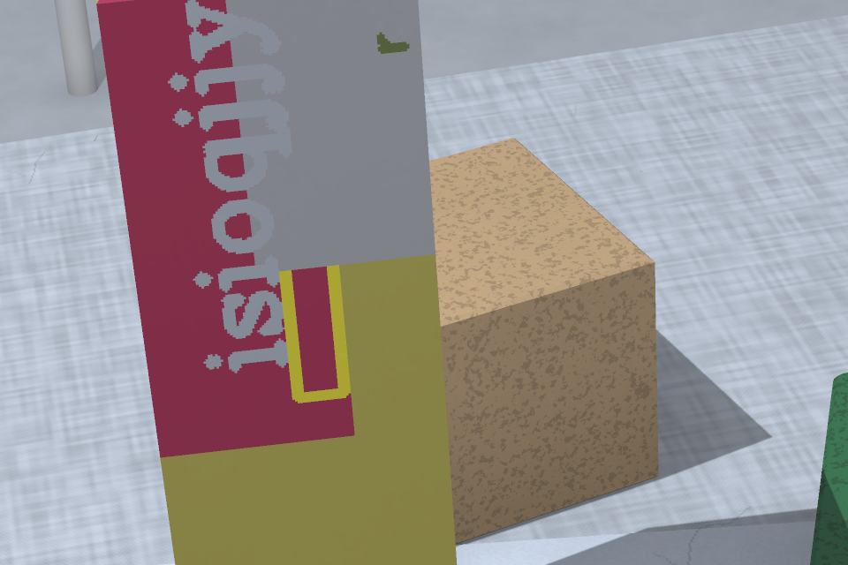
[request] Work out which of the spot at pixel column 617, row 438 and the spot at pixel column 158, row 63 is closer to the camera. Use a full sentence.
[reply] Of the spot at pixel column 158, row 63 and the spot at pixel column 617, row 438, the one nearer the lens is the spot at pixel column 158, row 63.
[request] is the spot at pixel column 214, row 163 nearer to camera compared to the spot at pixel column 701, row 151
Answer yes or no.
[reply] Yes
[request] How far away from the viewer does the spot at pixel column 595, row 263 sit? Use a full sentence.
[reply] From the viewpoint of this photo, the spot at pixel column 595, row 263 is 20.0 inches away.
[request] Which is closer: the spot at pixel column 478, row 347, the spot at pixel column 447, row 554? Use a full sentence.
[reply] Checking the spot at pixel column 478, row 347 against the spot at pixel column 447, row 554, the one with less depth is the spot at pixel column 447, row 554.
